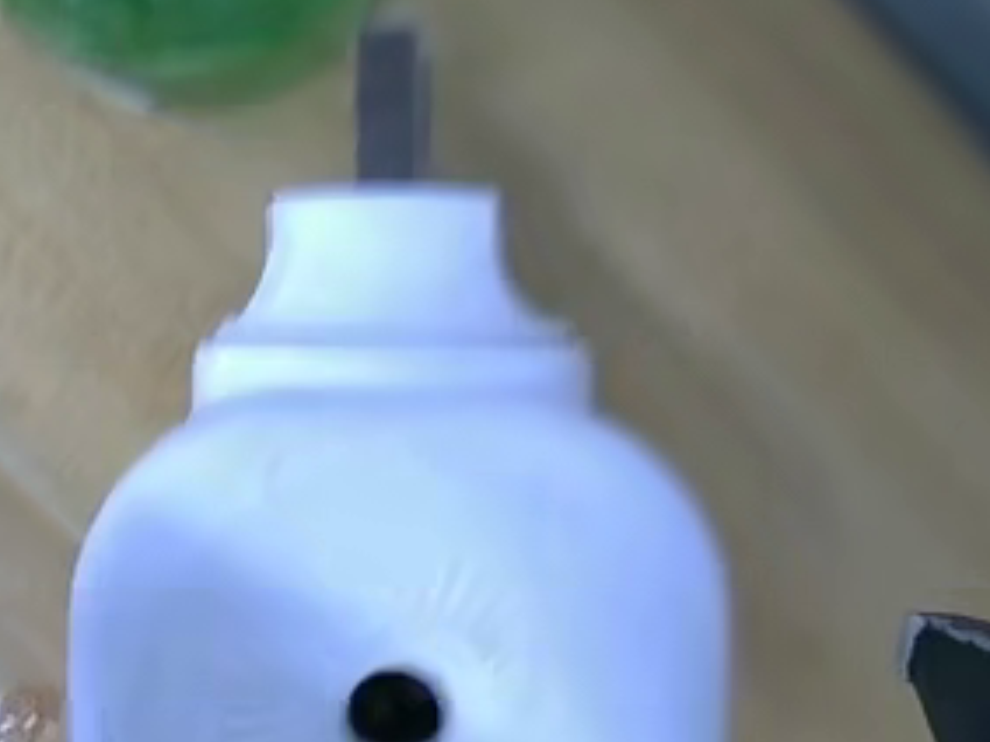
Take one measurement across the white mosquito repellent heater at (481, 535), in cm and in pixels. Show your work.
Real size ≈ 4.7 cm
Edges: (89, 535), (708, 535)
Apparent size = 708 - 89 = 619 px
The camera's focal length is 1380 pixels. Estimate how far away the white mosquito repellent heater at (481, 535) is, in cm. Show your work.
Depth = focal length * real size / apparent size = 1380 * 4.7 / 619 = 10.5 cm
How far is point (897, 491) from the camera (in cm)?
15.9
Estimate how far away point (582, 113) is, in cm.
15.4
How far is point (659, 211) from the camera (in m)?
0.156
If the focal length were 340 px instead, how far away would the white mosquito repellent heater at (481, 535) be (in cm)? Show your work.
Depth = focal length * real size / apparent size = 340 * 4.7 / 619 = 2.6 cm
